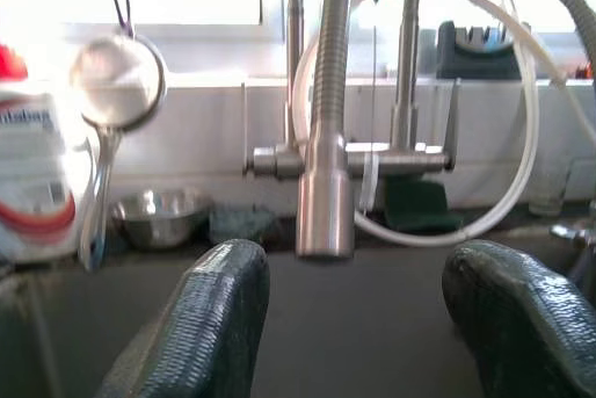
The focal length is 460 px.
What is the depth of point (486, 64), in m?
0.478
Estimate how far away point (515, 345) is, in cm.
7.3
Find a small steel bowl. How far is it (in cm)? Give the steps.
Position in the image: (155, 218)
Edge pixels: (115, 221), (207, 218)
Apparent size = √((207 − 115)² + (221 − 218)²) = 92 px
Actual size ≈ 7.4 cm
Distance = focal length × actual size ÷ apparent size = 460 × 7.4 ÷ 92 = 37.0 cm
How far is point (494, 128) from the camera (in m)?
0.464
